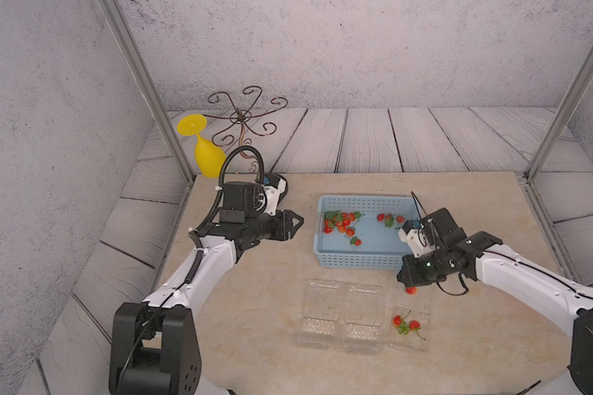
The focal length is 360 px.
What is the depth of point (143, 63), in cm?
95.2
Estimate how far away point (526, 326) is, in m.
0.896
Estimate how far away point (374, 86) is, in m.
1.027
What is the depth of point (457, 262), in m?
0.627
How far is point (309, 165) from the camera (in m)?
1.234
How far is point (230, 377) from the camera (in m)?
0.827
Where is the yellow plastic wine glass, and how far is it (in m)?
(206, 155), 0.954 m
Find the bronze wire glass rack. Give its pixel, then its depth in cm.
(242, 117), 93.9 cm
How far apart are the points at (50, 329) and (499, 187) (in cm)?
123.7
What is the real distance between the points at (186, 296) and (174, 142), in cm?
79.2
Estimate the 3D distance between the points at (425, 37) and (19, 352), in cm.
105.9
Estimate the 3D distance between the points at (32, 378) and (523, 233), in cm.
119.9
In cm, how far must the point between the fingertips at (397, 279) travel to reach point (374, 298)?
11.1
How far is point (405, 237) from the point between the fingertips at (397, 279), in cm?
11.2
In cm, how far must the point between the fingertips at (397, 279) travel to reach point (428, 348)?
17.4
